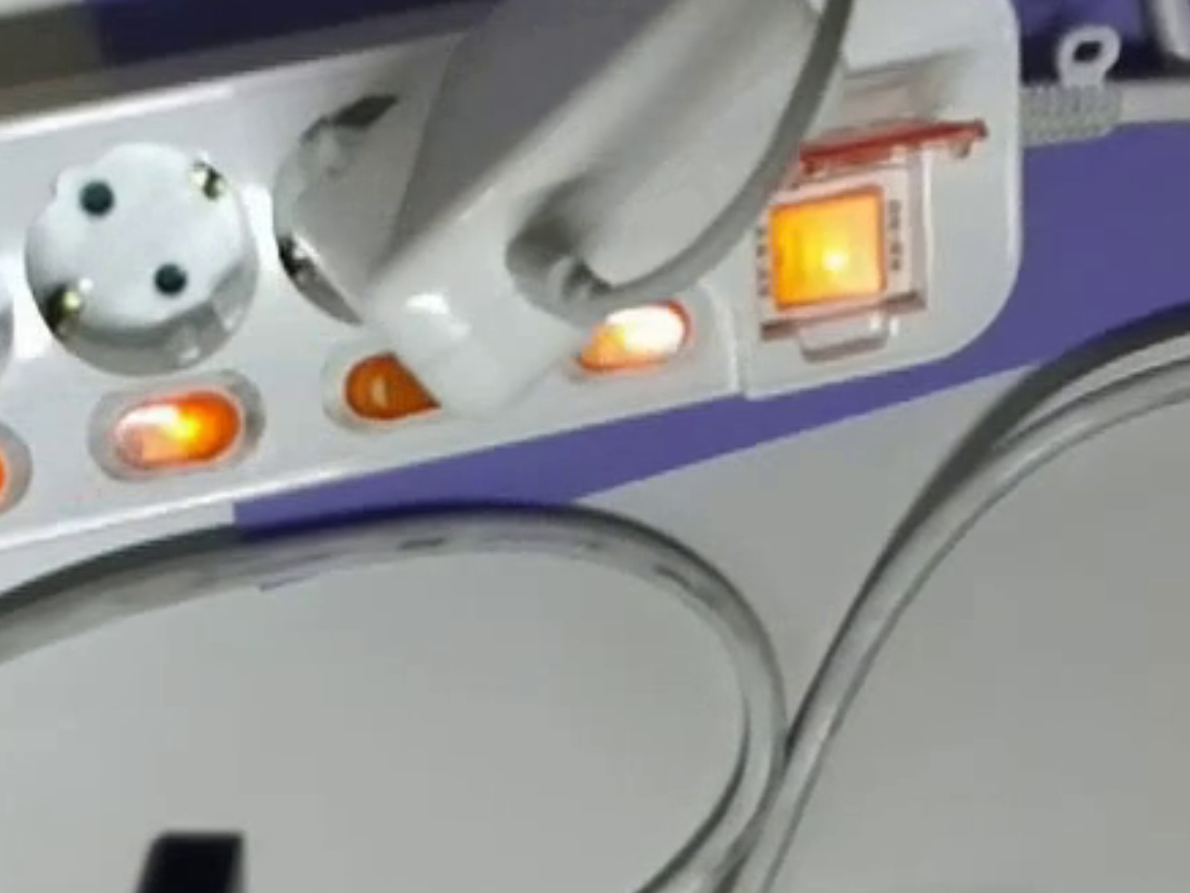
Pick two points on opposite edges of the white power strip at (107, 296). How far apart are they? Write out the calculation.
True size: about 7.2 cm
Endpoints: (69, 106), (152, 515)
Apparent size = sqrt((152 - 69)^2 + (515 - 106)^2) = 417 px
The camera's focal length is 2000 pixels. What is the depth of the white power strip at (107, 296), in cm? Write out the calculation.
Distance = focal length * true size / apparent size = 2000 * 7.2 / 417 = 34.5 cm
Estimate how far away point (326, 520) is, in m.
0.404
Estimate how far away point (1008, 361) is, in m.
0.422
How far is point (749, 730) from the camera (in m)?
0.444
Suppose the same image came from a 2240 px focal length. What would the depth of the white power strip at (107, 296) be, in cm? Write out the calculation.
Distance = focal length * true size / apparent size = 2240 * 7.2 / 417 = 38.7 cm
